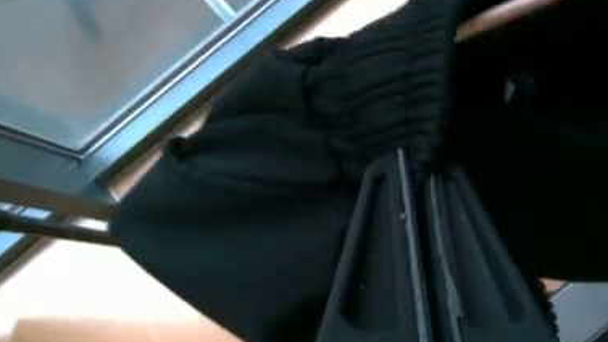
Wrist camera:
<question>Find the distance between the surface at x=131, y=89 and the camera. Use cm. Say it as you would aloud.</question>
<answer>one hundred forty-one centimetres</answer>
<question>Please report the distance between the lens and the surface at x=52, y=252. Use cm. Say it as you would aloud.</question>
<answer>one hundred forty-nine centimetres</answer>
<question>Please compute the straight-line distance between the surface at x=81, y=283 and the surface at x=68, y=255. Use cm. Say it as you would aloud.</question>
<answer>eight centimetres</answer>
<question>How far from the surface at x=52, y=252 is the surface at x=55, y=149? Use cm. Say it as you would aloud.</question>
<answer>thirty centimetres</answer>
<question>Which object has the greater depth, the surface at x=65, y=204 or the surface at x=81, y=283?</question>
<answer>the surface at x=81, y=283</answer>
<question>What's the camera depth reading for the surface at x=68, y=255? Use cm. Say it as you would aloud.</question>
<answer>one hundred forty-eight centimetres</answer>
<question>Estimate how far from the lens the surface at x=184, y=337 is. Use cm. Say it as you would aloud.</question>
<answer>one hundred thirty-three centimetres</answer>
